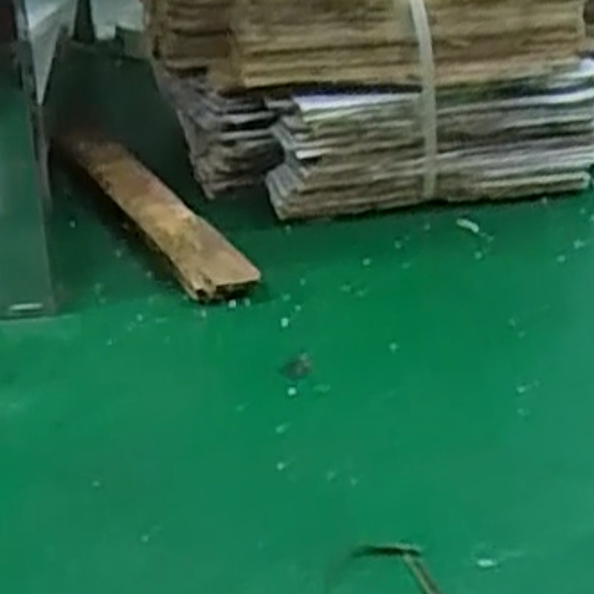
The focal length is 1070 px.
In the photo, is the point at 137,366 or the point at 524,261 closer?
the point at 137,366

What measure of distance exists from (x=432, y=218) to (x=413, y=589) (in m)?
0.46

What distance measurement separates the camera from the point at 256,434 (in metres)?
0.79

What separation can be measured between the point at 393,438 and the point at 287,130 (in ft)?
1.08

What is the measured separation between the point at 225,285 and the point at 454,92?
0.897 feet

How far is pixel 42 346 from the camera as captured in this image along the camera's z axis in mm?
887

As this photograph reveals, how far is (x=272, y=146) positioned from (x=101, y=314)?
0.24 meters

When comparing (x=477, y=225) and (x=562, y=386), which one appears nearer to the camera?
(x=562, y=386)

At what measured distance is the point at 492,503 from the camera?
28.76 inches

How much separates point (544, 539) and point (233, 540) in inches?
7.90

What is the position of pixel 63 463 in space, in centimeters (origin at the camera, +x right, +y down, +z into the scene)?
(-17.0, 12.1, 77.4)

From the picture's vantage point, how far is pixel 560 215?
3.411 feet

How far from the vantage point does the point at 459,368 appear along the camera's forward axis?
0.86 metres

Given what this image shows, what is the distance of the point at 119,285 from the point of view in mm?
940

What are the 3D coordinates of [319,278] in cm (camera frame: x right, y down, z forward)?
(2.0, -1.7, 95.1)

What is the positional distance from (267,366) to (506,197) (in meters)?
0.34

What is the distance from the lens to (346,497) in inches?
29.15

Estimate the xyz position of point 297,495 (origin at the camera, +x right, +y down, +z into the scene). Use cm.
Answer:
(0.0, 13.6, 74.4)

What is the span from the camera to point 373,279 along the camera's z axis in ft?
3.17

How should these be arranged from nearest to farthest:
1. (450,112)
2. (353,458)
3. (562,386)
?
(353,458)
(562,386)
(450,112)

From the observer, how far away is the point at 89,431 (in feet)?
2.64

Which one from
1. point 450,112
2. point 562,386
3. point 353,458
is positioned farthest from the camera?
point 450,112

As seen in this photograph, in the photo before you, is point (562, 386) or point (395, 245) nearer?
point (562, 386)
